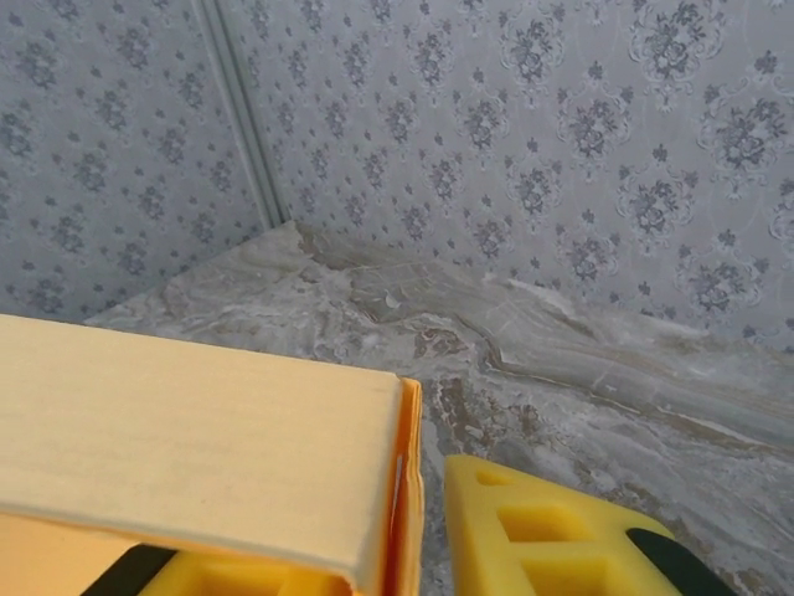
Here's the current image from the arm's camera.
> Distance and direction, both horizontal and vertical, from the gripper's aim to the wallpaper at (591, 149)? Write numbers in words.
Right by seventeen centimetres / up by one centimetre
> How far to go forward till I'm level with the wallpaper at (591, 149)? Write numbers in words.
Thirty-eight centimetres
